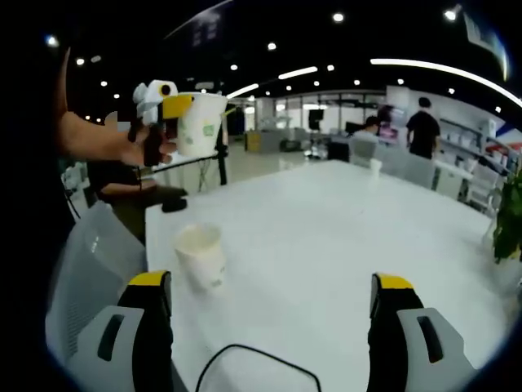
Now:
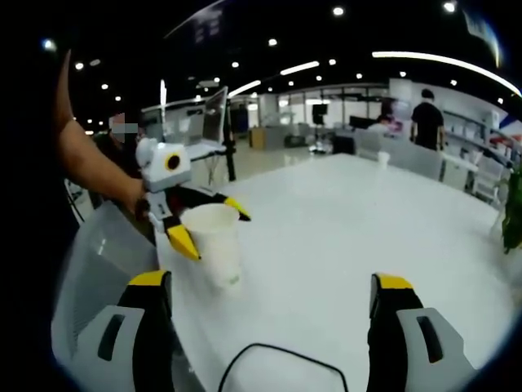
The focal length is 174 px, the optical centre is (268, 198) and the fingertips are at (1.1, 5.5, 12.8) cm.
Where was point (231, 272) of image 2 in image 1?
[214, 276]
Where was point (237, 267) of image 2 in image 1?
[221, 271]
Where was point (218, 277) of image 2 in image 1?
[203, 279]
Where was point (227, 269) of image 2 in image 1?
[211, 273]
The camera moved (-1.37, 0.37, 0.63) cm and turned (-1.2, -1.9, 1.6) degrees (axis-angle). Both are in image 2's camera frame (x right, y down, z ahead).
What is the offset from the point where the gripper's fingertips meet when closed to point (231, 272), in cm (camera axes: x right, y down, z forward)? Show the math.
In image 1: (214, 276)
Lens distortion: too large to triangulate
Depth by eye ≈ 23.1 cm
Right of the camera ≈ -5.4 cm
Down from the camera ≈ 10.7 cm
Offset = (right, down, depth) - fingertips = (-5.4, 10.7, 23.1) - (1.1, 5.5, 12.8) = (-6.5, 5.2, 10.3) cm
Between the fingers? no
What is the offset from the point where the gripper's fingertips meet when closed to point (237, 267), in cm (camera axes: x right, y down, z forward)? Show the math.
In image 1: (221, 271)
Lens distortion: small
With the camera's turn undone = (221, 271) rotated by (1.2, 1.9, -1.6) degrees = (229, 267)
Shift in x = 229 - 237 = -8 px, too small to triangulate
Depth by eye ≈ 23.8 cm
Right of the camera ≈ -4.6 cm
Down from the camera ≈ 10.1 cm
Offset = (right, down, depth) - fingertips = (-4.6, 10.1, 23.8) - (1.1, 5.5, 12.8) = (-5.7, 4.6, 11.0) cm
Between the fingers? no
